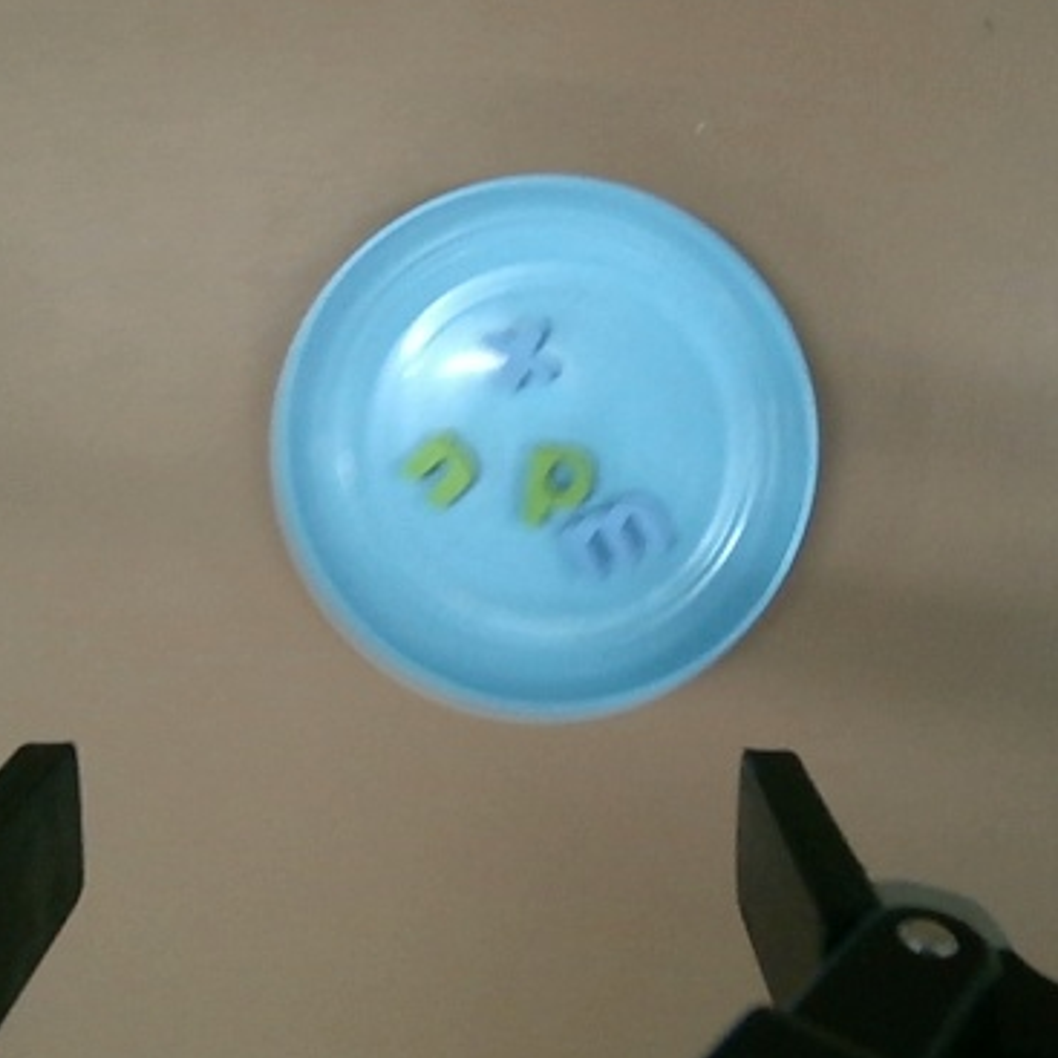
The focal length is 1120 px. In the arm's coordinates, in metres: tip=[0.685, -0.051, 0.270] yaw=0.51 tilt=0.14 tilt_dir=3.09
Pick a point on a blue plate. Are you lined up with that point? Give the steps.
Blue plate: pixel (543, 422)
Spot straight below the gripper: (535, 540)
Error right in the image ≈ 0.003 m
Error up in the image ≈ 0.045 m
Image right, in the arm's axes = (cos(yaw), sin(yaw)) = (cos(0.51), sin(0.51)) = (0.873, 0.488)
Image up, in the arm's axes = (-sin(yaw), cos(yaw)) = (-0.488, 0.873)
Move = error right × image right + error up × image up = 0.003 × (0.873, 0.488) + 0.045 × (-0.488, 0.873) = (-0.019, 0.041) m
Goal = tip + move = (0.685, -0.051) + (-0.019, 0.041) = (0.666, -0.010) m
Distance to move = √((-0.019)² + 0.041²) = 0.045 m
Lined up (within 0.02 m)? 0.045 ≥ 0.02, so no
